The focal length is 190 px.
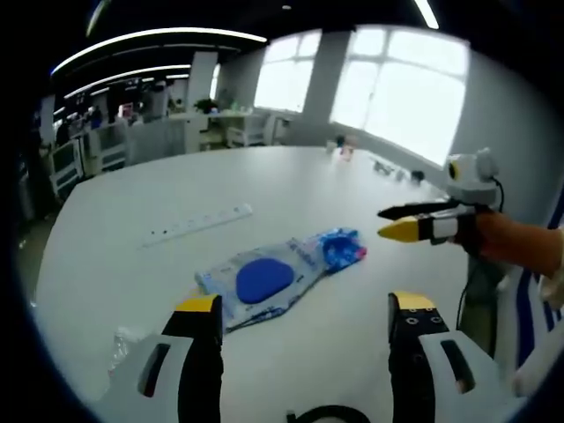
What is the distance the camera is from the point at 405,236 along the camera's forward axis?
189mm

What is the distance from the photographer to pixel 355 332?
0.846 ft

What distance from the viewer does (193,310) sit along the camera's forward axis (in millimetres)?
79

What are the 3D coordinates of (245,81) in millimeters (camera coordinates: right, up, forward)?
(-1397, 3498, 3754)

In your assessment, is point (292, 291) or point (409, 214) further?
point (292, 291)

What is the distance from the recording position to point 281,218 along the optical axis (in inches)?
19.31

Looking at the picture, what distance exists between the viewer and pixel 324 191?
2.236 feet

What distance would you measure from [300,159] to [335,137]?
1.864 metres

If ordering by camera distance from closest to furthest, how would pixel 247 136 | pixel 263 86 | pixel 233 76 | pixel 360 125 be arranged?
pixel 360 125 < pixel 247 136 < pixel 263 86 < pixel 233 76

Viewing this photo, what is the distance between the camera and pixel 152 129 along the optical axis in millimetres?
781

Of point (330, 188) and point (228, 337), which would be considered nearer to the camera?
point (228, 337)

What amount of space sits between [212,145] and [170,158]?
3.221m

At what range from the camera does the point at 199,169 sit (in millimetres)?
648

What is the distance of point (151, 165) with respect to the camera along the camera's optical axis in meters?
0.618

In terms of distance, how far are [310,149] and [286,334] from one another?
3.890 feet

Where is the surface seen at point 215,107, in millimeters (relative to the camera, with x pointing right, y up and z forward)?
(-1422, 1847, 2543)

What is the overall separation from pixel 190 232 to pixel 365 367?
43.0 centimetres

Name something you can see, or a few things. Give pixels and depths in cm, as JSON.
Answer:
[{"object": "blue disc", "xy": [262, 282], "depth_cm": 29.8}]
